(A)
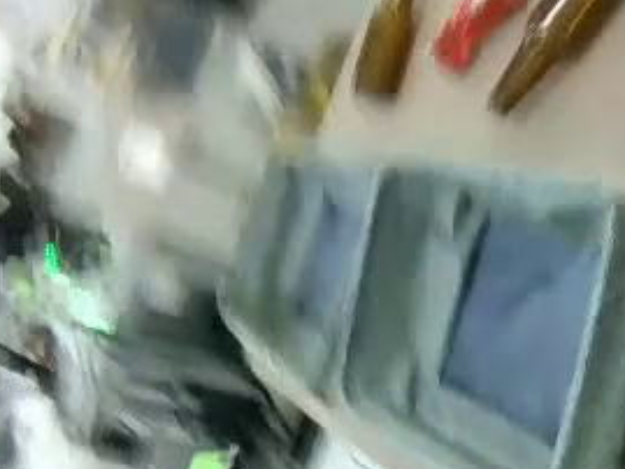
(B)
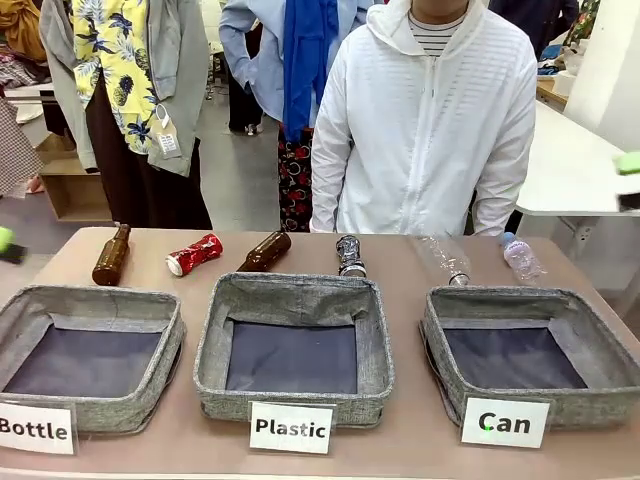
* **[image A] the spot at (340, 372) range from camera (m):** 0.726
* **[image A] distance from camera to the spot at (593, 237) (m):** 0.610
